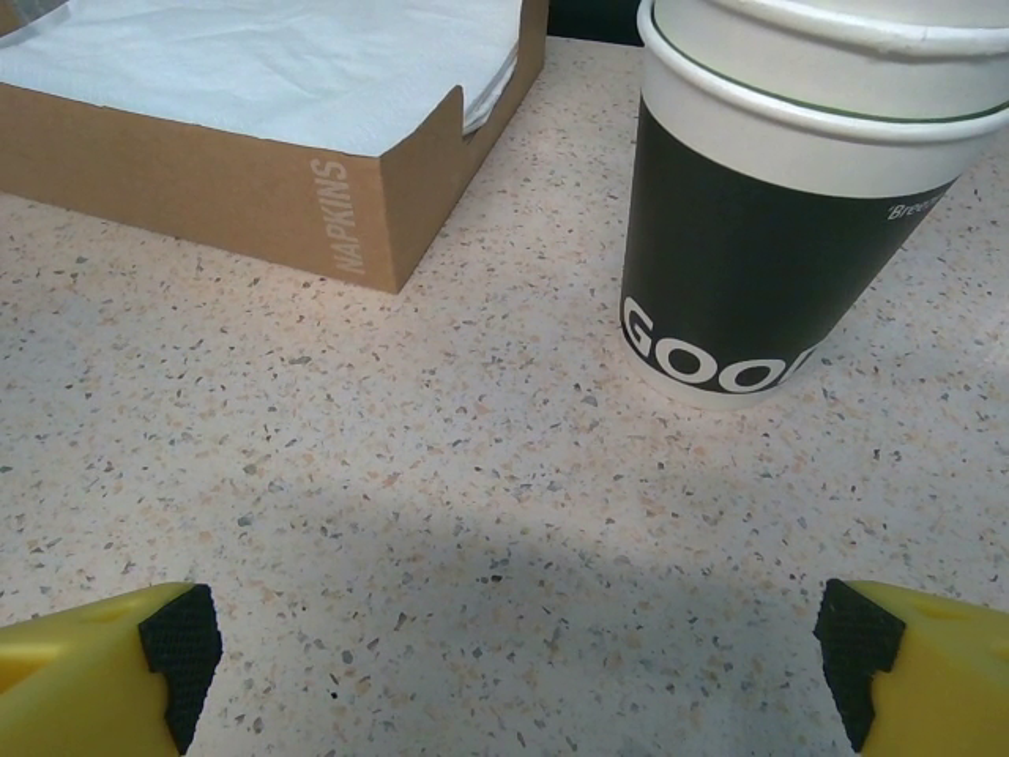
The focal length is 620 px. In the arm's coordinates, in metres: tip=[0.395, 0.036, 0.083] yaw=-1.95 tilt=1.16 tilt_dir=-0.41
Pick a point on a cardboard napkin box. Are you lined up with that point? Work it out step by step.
Cardboard napkin box: pixel (268, 126)
Going straight down, the gripper lands at: (499, 719)
Gap right in the picture ≈ -0.087 m
Gap up in the picture ≈ 0.183 m
Picture right, in the arm's axes = (cos(yaw), sin(yaw)) = (cos(-1.95), sin(-1.95)) = (-0.370, -0.929)
Picture up, in the arm's axes = (-sin(yaw), cos(yaw)) = (0.929, -0.370)
Move = gap right × picture right + gap up × picture up = -0.087 × (-0.370, -0.929) + 0.183 × (0.929, -0.370) = (0.202, 0.013) m
Target = tip + move = (0.395, 0.036) + (0.202, 0.013) = (0.597, 0.049) m
Length of the move = √(0.202² + 0.013²) = 0.202 m
Lined up (within 0.02 m)? 0.202 ≥ 0.02, so no
